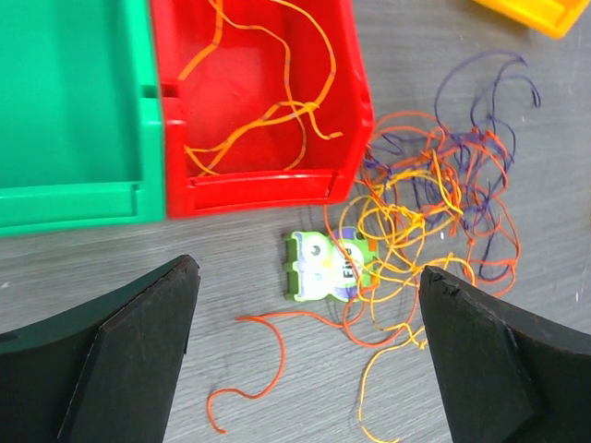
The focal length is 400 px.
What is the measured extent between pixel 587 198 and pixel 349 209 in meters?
0.31

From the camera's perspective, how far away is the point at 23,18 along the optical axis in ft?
0.82

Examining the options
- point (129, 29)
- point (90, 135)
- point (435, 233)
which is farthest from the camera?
point (435, 233)

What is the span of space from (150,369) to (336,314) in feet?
0.67

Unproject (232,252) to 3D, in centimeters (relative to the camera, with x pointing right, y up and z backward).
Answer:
(-4.3, -2.1, -27.7)

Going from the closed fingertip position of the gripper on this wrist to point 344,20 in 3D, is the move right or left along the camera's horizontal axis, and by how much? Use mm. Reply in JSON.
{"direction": "right", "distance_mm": 26}

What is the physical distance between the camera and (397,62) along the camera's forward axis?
13.92 inches

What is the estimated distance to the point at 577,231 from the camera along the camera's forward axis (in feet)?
1.36

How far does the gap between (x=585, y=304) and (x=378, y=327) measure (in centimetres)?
26.0

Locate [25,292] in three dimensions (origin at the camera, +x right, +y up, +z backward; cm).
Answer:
(-15.3, -4.0, -23.2)

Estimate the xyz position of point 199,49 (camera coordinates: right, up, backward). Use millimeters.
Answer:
(-68, 122, -287)

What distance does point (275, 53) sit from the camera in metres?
0.31

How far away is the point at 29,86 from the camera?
24.5 cm

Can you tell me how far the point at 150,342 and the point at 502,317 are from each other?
0.09m

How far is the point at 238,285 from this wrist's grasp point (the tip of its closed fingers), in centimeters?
13.6

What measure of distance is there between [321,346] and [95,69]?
9.49 inches

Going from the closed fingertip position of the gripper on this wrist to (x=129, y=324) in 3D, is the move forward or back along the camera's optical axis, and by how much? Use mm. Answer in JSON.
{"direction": "back", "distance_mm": 53}

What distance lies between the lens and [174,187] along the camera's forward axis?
22.2 centimetres

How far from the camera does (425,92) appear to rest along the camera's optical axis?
360mm

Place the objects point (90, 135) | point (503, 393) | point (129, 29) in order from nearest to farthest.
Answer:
point (503, 393)
point (129, 29)
point (90, 135)

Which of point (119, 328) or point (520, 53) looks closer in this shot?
point (119, 328)

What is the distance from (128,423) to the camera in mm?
96

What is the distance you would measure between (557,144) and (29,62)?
0.48m

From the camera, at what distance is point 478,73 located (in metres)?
0.39

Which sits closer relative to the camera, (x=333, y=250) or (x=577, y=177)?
(x=333, y=250)

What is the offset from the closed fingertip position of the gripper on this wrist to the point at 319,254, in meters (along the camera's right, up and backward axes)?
(0.013, -0.004, -0.131)
